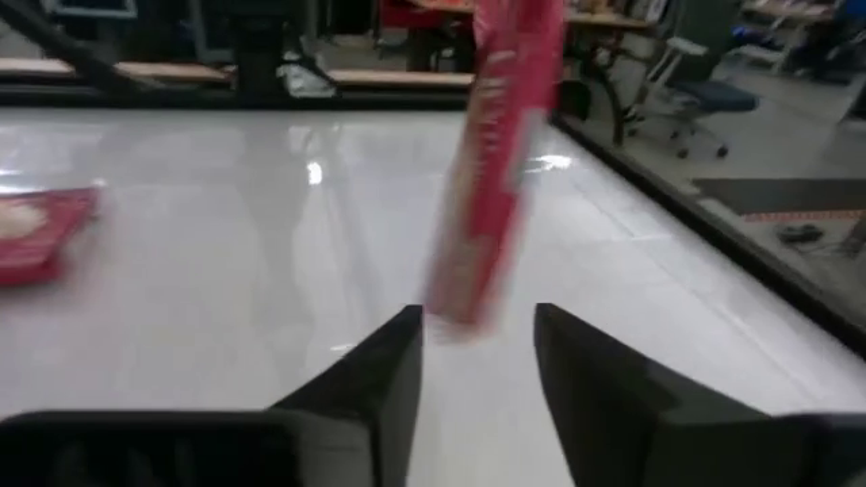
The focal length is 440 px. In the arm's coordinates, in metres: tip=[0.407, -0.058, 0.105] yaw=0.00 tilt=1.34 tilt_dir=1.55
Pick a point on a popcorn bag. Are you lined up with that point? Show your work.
Popcorn bag: pixel (531, 92)
Spot straight below the gripper: below the picture
Gap right in the picture ~ 0.012 m
Gap up in the picture ~ 0.048 m
Picture right, in the arm's axes = (cos(yaw), sin(yaw)) = (cos(0.00), sin(0.00)) = (1.000, 0.000)
Picture up, in the arm's axes = (-sin(yaw), cos(yaw)) = (0.000, 1.000)
Move = gap right * picture right + gap up * picture up = 0.012 * (1.000, 0.000) + 0.048 * (0.000, 1.000) = (0.012, 0.048) m
New position = tip + move = (0.407, -0.058) + (0.012, 0.048) = (0.419, -0.010) m
Length of the move = sqrt(0.012**2 + 0.048**2) = 0.049 m
Lined up (within 0.02 m)? 0.049 >= 0.02, so no
